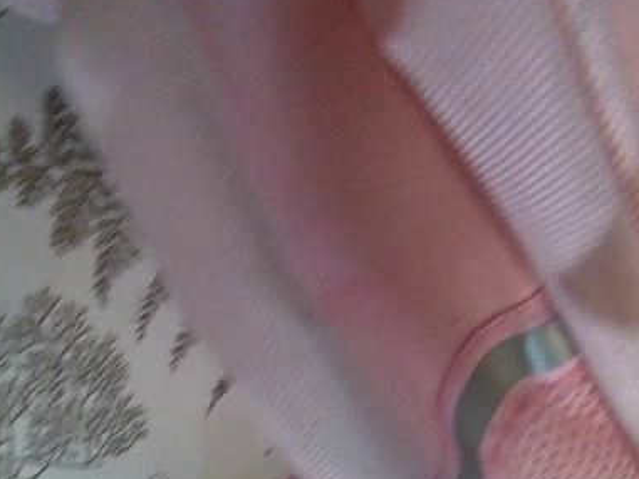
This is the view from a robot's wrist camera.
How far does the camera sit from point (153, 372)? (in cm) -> Point (153, 372) lies at roughly 14.5 cm from the camera.
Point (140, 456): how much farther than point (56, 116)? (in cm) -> The difference in camera distance, point (140, 456) minus point (56, 116), is 3.0 cm.
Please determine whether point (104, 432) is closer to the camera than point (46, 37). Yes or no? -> No.
